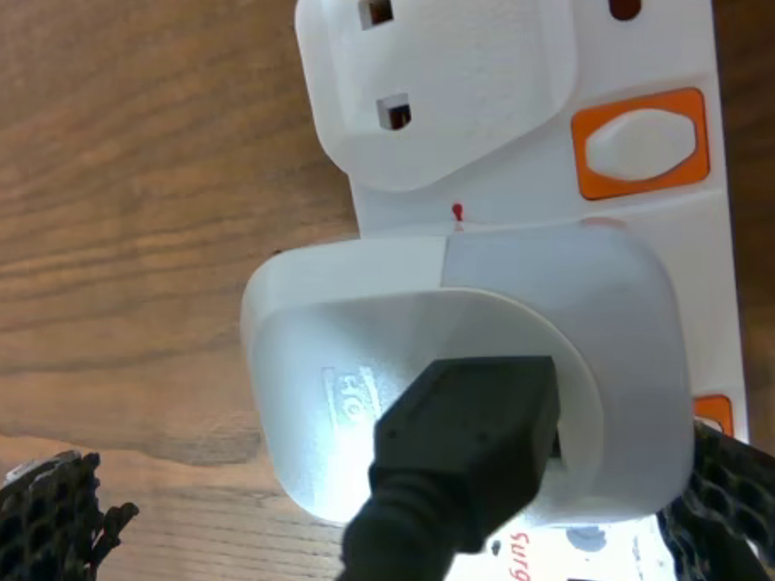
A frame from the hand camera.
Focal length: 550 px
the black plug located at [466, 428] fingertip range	4.8 cm.
